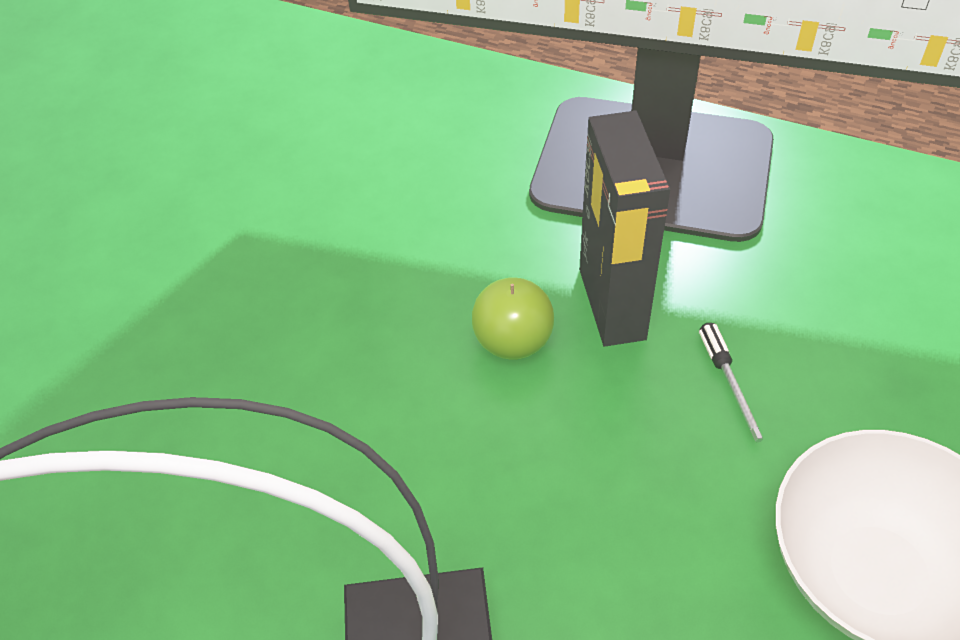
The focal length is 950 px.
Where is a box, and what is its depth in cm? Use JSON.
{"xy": [621, 226], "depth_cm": 68.4}
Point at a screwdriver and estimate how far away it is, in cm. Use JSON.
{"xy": [724, 363], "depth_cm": 76.2}
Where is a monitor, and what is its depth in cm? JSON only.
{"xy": [666, 73], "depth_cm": 85.1}
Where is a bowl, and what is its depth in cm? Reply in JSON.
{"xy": [875, 534], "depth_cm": 67.2}
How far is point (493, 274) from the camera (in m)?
0.85
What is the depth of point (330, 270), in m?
0.86
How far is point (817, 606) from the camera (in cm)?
58.9
